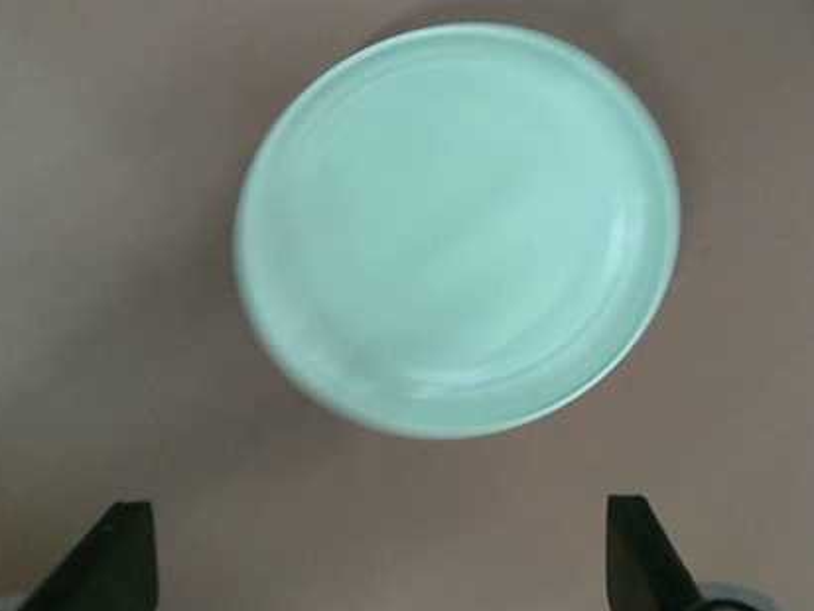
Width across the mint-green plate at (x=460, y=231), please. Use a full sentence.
Edge to edge, the mint-green plate at (x=460, y=231) spans 20.5 cm.
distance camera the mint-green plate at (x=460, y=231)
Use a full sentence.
The distance between the lens and the mint-green plate at (x=460, y=231) is 36.5 cm.
